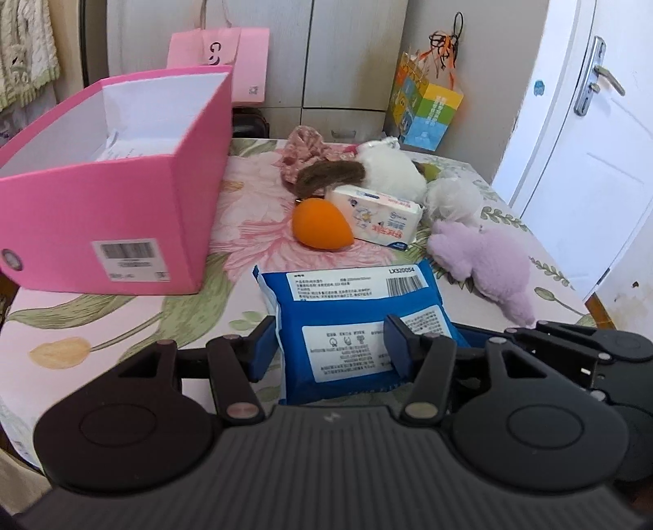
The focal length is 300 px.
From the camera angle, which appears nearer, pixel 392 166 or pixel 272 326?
pixel 272 326

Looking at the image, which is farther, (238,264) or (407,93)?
(407,93)

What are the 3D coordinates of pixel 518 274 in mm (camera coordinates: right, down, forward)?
(161, 20, 225)

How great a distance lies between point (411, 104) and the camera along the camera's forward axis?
2.404 feet

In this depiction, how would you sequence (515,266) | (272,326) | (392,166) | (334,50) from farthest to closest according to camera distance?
(334,50) → (392,166) → (515,266) → (272,326)

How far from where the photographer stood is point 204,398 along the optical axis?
0.484 feet

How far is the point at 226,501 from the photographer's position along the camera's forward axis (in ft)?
0.11

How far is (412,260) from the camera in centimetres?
26.8

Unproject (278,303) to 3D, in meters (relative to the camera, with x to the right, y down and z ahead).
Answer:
(-0.027, 0.028, 0.157)

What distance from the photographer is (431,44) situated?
0.68m

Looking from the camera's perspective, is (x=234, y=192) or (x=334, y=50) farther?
(x=334, y=50)

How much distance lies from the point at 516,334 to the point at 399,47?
1133mm

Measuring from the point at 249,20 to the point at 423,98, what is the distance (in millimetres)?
610

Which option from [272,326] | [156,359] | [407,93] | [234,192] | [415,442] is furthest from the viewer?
[407,93]

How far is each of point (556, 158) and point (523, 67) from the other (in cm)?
24.9

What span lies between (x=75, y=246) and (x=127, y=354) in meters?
0.08

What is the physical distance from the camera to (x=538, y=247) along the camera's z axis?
0.32 m

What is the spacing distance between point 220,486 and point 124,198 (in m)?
0.15

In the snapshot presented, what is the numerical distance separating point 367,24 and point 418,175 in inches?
36.02

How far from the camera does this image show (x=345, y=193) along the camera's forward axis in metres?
0.25

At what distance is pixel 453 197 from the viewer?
0.860 ft

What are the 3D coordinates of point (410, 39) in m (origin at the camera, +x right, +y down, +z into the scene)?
(0.295, -0.777, 0.891)

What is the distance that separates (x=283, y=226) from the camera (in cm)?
27.4
